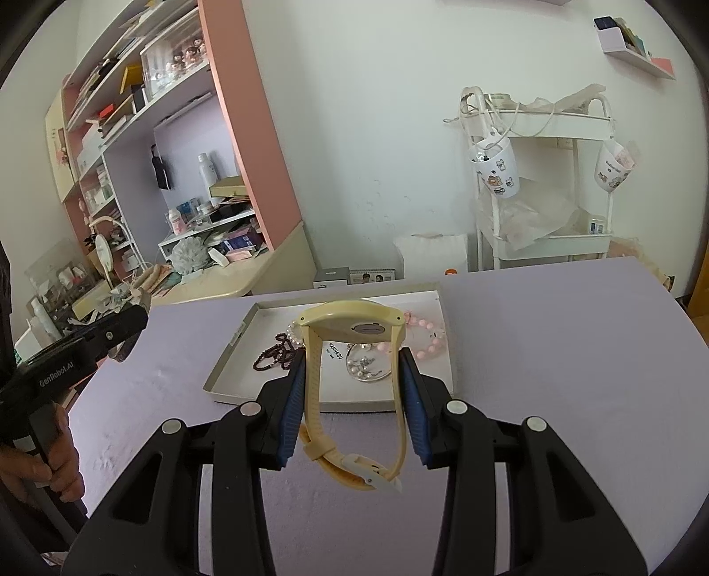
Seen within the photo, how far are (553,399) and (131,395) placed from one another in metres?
0.62

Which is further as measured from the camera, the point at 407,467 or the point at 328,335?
the point at 407,467

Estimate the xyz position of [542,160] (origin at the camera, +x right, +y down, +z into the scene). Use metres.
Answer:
(0.611, -0.413, 0.658)

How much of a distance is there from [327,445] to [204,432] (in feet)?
0.17

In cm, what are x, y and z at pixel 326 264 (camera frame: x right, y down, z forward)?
(-10.4, -8.8, 103.2)

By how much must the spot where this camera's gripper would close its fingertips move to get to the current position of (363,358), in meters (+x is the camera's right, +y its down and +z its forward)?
(0.010, 0.047, 0.189)

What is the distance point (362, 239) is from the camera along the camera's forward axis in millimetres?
950

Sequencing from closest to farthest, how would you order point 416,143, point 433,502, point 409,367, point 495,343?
point 409,367, point 433,502, point 495,343, point 416,143

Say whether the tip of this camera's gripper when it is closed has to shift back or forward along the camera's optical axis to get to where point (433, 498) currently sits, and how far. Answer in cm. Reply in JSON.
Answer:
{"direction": "forward", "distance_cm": 4.0}

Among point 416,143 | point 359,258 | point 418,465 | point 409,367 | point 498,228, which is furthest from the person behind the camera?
point 359,258

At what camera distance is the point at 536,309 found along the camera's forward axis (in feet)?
1.02

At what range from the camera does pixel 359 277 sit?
1004 millimetres

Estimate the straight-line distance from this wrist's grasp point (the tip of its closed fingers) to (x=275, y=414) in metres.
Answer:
0.06

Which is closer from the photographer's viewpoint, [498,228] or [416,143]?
[498,228]

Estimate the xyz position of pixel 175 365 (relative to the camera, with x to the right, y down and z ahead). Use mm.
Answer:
(-308, 134, 387)

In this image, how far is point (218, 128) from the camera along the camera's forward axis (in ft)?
2.46

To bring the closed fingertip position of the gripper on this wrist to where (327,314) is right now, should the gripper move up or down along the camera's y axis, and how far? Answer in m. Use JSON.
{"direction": "up", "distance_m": 0.026}

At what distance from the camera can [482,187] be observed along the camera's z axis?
2.185 feet

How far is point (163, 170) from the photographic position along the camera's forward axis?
2.721 ft

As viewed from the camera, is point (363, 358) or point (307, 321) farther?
point (363, 358)

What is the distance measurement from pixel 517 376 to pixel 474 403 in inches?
2.33

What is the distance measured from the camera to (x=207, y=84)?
1.907 ft

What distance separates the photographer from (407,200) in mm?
845

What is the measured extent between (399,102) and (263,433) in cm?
85.7

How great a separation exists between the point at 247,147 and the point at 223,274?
13.84 inches

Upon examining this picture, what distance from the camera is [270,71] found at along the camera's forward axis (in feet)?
2.11

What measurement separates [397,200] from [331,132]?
30.9 centimetres
